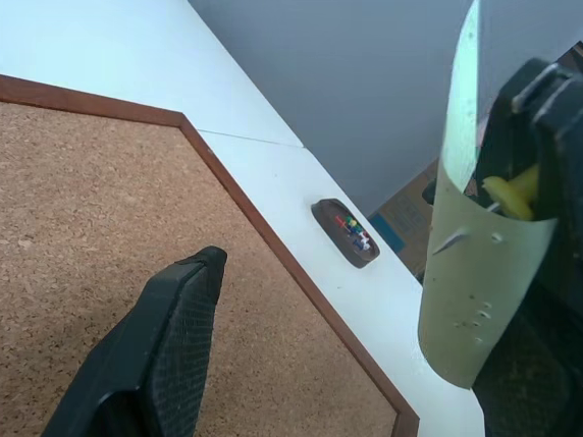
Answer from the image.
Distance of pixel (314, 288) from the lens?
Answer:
Around 29.2 cm.
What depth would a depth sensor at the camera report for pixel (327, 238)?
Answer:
It's about 42.7 cm away.
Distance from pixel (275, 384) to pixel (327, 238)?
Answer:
Approximately 24.3 cm.
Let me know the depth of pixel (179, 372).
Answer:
6.9 cm or so.
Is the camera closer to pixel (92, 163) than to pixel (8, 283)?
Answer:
no
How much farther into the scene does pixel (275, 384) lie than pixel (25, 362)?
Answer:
It's 7.5 cm deeper.
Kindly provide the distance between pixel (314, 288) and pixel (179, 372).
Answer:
roughly 22.8 cm
